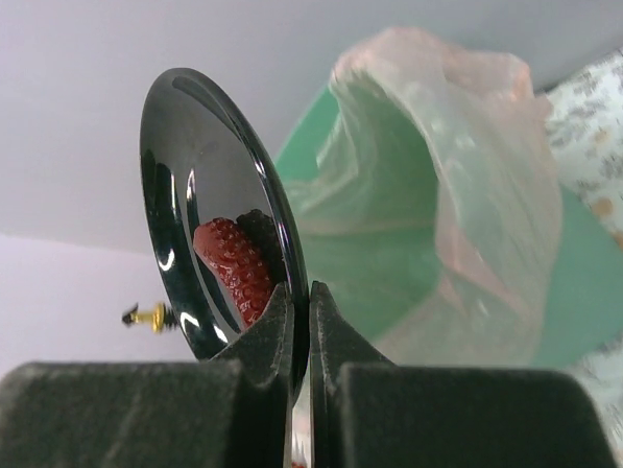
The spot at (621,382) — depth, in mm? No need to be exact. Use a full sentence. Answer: The spot at (621,382) appears at a camera distance of 338 mm.
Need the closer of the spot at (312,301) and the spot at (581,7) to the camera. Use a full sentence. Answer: Checking the spot at (312,301) against the spot at (581,7), the one with less depth is the spot at (312,301).
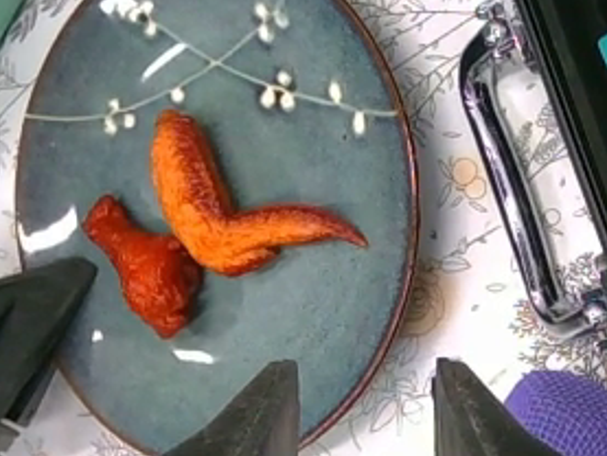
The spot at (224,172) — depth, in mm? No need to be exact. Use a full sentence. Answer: The spot at (224,172) appears at a camera distance of 359 mm.
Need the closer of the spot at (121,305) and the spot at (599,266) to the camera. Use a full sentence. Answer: Checking the spot at (121,305) against the spot at (599,266), the one with less depth is the spot at (599,266).
